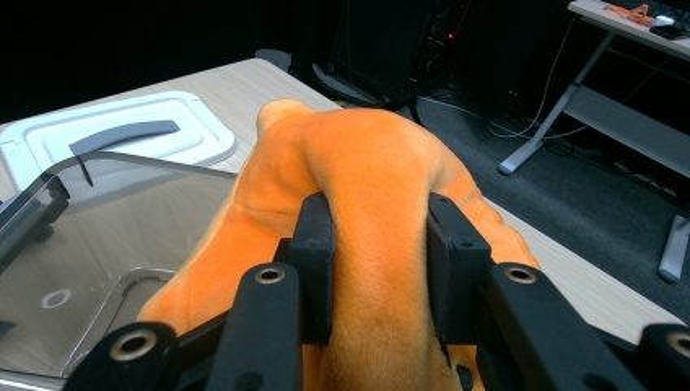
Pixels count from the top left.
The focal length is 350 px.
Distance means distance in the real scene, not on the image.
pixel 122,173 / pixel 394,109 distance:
6 feet
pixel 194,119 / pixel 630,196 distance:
7 feet
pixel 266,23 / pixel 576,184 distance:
6 feet
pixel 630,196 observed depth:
6 feet
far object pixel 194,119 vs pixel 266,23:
pixel 266,23
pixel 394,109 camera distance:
6 feet
